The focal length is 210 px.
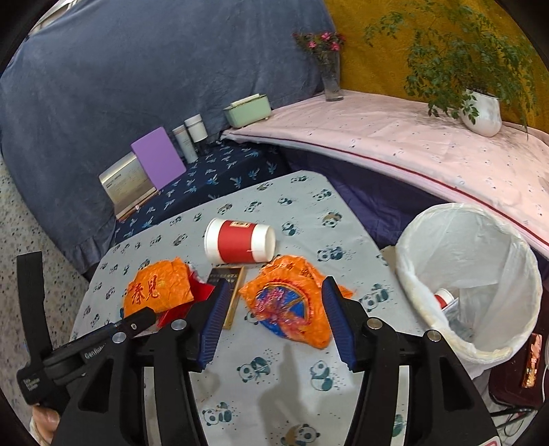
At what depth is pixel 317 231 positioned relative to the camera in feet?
1.059

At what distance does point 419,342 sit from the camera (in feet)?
0.215

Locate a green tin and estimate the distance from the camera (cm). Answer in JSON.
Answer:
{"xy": [247, 110], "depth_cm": 80.8}

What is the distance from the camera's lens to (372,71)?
771 mm

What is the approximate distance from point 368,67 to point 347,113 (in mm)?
440

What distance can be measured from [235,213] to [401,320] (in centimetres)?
34.6

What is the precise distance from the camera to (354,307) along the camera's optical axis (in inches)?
3.52

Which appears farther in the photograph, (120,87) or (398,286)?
(120,87)

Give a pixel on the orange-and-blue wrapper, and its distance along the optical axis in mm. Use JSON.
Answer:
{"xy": [292, 305], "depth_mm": 226}

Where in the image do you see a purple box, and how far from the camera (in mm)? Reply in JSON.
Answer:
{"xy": [158, 161], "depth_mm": 761}

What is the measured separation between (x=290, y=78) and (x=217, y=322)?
1.230 meters

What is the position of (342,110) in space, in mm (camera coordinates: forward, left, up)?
(722, -264, 479)

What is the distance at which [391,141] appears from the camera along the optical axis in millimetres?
417

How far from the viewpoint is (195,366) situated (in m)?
0.063

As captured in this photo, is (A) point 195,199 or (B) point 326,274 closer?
(B) point 326,274

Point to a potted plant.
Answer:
(480, 113)

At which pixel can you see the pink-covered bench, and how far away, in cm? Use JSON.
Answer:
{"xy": [412, 144], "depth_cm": 38.8}

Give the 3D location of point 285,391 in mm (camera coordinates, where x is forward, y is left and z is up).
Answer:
(167, -9, -159)

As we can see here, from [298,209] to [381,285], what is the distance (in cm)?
20.2

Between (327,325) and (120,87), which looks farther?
(120,87)

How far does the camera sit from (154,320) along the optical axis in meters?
0.170

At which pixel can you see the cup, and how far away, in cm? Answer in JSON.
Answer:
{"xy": [240, 245], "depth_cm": 27.9}

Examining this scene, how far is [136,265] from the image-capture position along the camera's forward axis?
1.317 ft
